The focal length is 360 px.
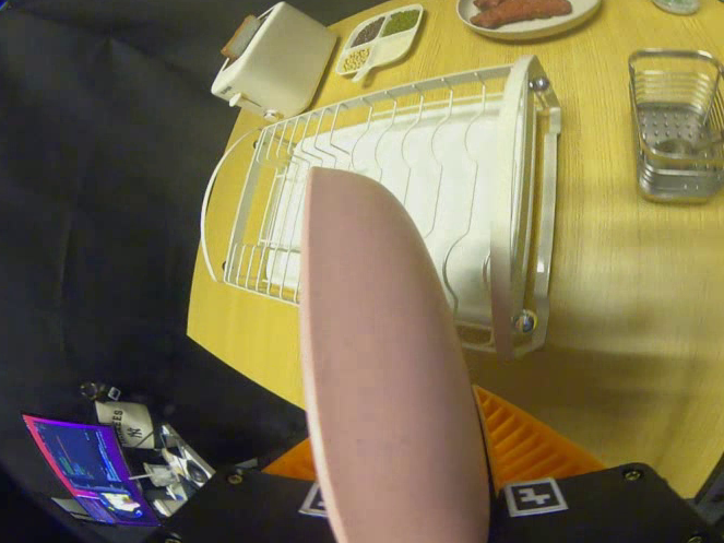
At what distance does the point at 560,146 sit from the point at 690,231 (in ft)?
0.485

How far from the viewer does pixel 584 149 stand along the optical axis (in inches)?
10.04

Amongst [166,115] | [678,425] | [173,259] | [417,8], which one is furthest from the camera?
[173,259]

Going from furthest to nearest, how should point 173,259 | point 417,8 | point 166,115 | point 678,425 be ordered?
point 173,259 > point 166,115 > point 417,8 > point 678,425

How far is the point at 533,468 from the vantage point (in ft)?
0.248

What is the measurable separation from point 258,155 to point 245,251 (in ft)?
0.582

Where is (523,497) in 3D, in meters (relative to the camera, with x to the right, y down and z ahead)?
(0.032, 0.060, 0.060)

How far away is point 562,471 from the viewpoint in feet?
0.231

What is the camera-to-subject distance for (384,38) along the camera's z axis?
465 millimetres

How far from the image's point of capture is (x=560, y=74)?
275mm

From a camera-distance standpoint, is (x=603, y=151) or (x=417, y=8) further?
(x=417, y=8)

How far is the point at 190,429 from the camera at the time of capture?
1079 mm

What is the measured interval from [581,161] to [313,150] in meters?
0.377

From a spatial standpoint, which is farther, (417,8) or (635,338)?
(417,8)

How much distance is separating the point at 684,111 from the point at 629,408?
28.2 cm

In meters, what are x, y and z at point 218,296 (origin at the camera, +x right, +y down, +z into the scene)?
(-0.278, 0.057, 0.653)

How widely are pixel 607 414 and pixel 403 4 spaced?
2.522 ft

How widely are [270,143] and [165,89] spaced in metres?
0.778

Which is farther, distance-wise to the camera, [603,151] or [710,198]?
[603,151]

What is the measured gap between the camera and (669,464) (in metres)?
0.159

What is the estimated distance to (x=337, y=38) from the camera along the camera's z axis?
1.938 ft

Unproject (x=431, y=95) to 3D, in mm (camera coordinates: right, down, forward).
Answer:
(76, -245, 380)

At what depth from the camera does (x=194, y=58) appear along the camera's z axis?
2.683 feet
